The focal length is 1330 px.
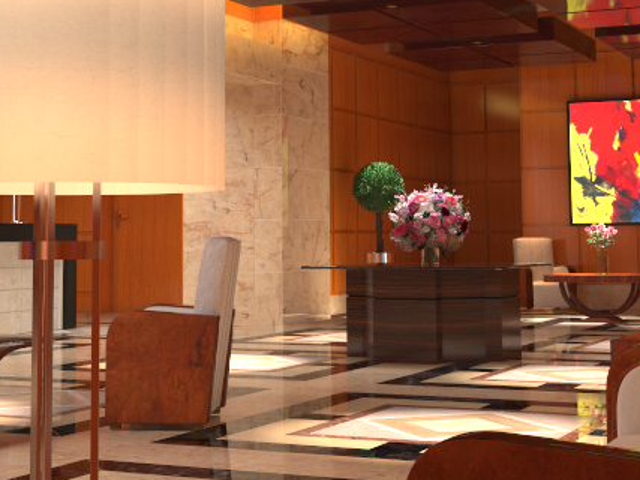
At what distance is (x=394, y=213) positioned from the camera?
1091 centimetres

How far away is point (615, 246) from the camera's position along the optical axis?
60.1ft

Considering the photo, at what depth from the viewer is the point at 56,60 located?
120cm

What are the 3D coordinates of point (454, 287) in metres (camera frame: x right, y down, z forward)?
(1.05, 0.36, 10.44)

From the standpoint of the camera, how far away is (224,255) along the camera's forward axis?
6.80 meters

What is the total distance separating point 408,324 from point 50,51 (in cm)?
925

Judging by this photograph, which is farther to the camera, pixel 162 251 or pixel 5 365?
pixel 162 251

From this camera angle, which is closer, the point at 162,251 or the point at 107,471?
the point at 107,471

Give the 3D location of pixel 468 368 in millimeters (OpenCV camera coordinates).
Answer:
(1093, 935, 9975)

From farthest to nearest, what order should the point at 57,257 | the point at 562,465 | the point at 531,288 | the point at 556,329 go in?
the point at 531,288 > the point at 556,329 > the point at 562,465 > the point at 57,257

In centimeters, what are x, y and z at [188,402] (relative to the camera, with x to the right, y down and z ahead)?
(-66, 80, 672)

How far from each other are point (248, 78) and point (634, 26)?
14.8 feet

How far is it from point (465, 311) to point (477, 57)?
7.23 m

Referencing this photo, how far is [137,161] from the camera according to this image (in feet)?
4.03

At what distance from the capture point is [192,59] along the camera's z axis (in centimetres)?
128

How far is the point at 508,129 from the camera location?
21198 millimetres

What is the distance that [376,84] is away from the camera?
18683 millimetres

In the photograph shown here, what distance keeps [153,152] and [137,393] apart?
5.61 m

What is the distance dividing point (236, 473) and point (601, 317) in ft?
34.6

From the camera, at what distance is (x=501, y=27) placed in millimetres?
14606

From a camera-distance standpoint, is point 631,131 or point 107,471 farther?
point 631,131

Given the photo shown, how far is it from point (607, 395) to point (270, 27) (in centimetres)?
1126

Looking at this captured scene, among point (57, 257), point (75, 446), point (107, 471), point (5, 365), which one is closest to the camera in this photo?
point (57, 257)
